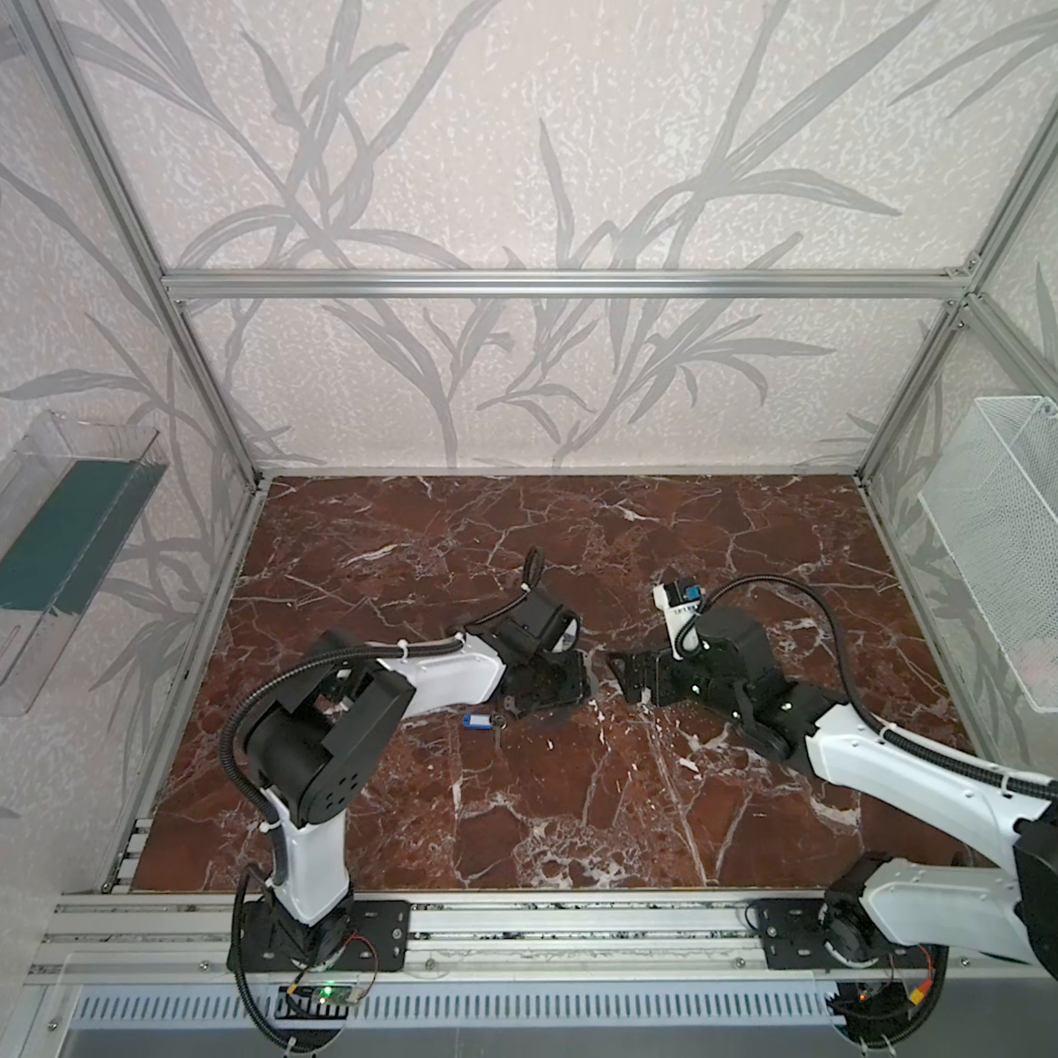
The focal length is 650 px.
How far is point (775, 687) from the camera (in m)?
0.668
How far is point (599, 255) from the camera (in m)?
0.962
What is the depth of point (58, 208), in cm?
78.8
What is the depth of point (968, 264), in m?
0.958
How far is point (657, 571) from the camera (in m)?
1.100
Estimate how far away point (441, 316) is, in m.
1.036
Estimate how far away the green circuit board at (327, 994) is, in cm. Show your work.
Real size ≈ 7.7 cm
Endpoints: (294, 994), (360, 994)
Size in the image = 360 − 294 = 66 px
Depth = focal length × real size / size in the image = 650 × 7.7 / 66 = 75.8 cm
